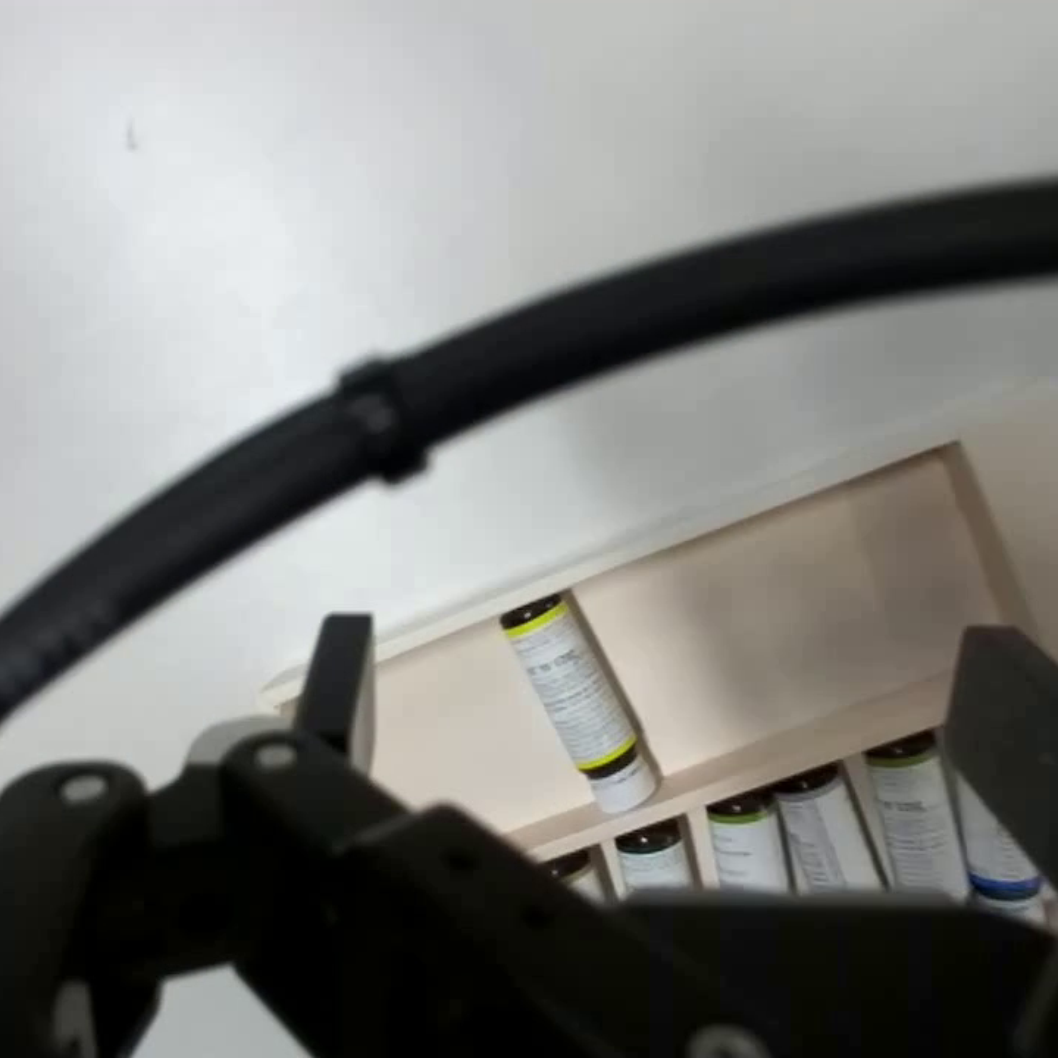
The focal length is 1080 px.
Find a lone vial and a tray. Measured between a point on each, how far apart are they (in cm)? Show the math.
Lone vial: at (575, 695), depth ≈ 36.9 cm
Tray: at (828, 572), depth ≈ 37.7 cm
Difference in the image plane ≈ 9.9 cm
Depth difference = 37.7 − 36.9 = 0.8 cm
Straight-line distance = √(difference in the image plane² + depth difference²) = √(9.9² + 0.8²) = 9.9 cm
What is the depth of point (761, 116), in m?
0.366
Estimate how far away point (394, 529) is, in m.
0.394
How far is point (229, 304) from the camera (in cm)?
39.2
